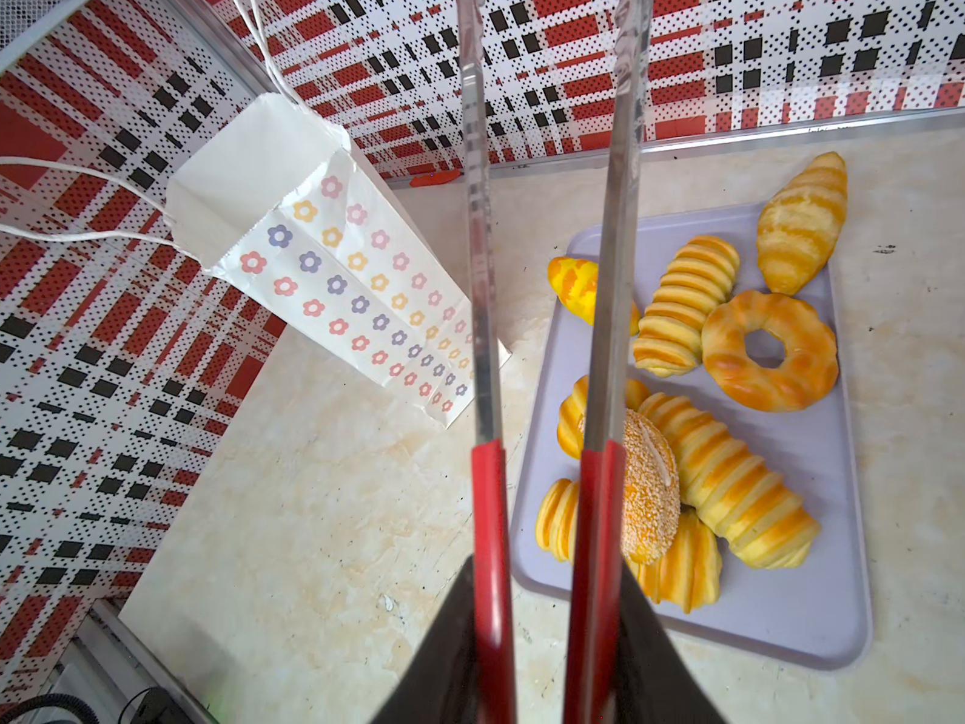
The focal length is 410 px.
Question: From the gripper, is the croissant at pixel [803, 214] toward the left or right edge of the image?
A) right
B) left
Answer: A

Question: Should the lilac tray at pixel [796, 616] be slid right or left to be centred horizontally, assuming the camera doesn't move?
A) left
B) right
Answer: A

Question: What's the vertical direction in the image for the gripper to retreat from the croissant?
A) up
B) down
Answer: B

Question: On the screen, which way vertically is the lilac tray at pixel [796, 616] from the croissant? Up or down?
A) down
B) up
Answer: A

Question: Quick check: if the gripper pushes 28 in straight ahead, do the fingertips stop short of the croissant?
A) No
B) Yes
Answer: A

Question: Can you tell me whether moving the gripper 6 in forward would leave its fingertips short of the lilac tray at pixel [796, 616]?
A) Yes
B) No
Answer: B

